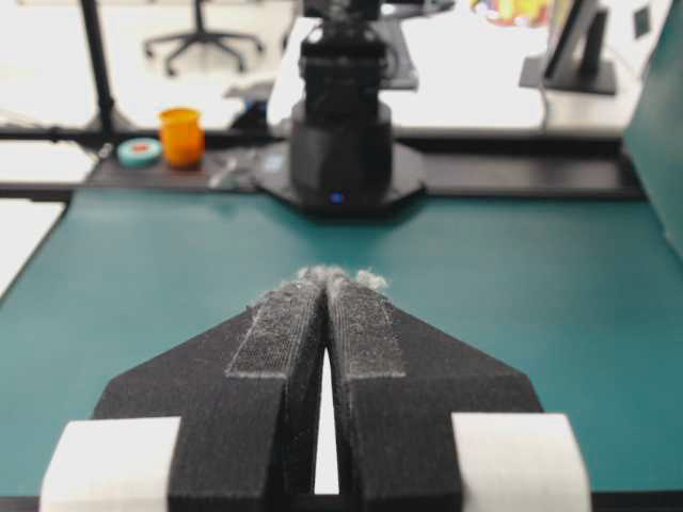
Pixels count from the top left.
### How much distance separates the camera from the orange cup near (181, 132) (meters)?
0.975 meters.

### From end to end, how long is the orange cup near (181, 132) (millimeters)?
91 millimeters.

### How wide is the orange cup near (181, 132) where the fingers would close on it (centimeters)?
5.8 centimeters.

